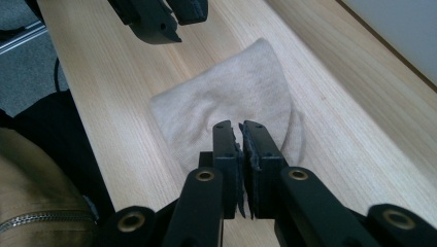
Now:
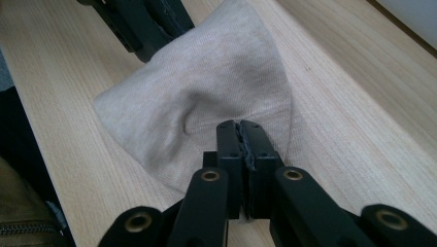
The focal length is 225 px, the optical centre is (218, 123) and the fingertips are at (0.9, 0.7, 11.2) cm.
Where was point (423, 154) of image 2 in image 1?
[421, 178]
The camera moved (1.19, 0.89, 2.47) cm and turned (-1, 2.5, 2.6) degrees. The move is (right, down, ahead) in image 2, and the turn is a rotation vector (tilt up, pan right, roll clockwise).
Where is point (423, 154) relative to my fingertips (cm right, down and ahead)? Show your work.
Same point in image 1: (421, 178)
Lens distortion: small
Corrected for the turn = (421, 178) rotated by (1, -2.5, -2.6) degrees = (405, 163)
Shift in x = 405 − 423 = -18 px
Pixels from centre = 405 − 218 = 187 px
Depth = (focal length × move right − pixels from centre × move ahead) / shift = (225 × 1.19 − 187 × 2.47) / (-18) = (267.75 − 461.89) / (-18) = -194.14 / (-18) = 10.8 cm
Right of the camera = (x − centre x) × depth / focal length = (423 − 218) × 10.8 / 225 = 9.8 cm
Down from the camera = (y − centre y) × depth / focal length = (154 − 123) × 10.8 / 225 = 1.5 cm
From the fingertips = (right, down, depth) − fingertips = (9.8, 1.5, 10.8) − (0.9, 0.7, 11.2) = (8.9, 0.8, -0.4) cm
Would the fingertips close on that exact spot? no
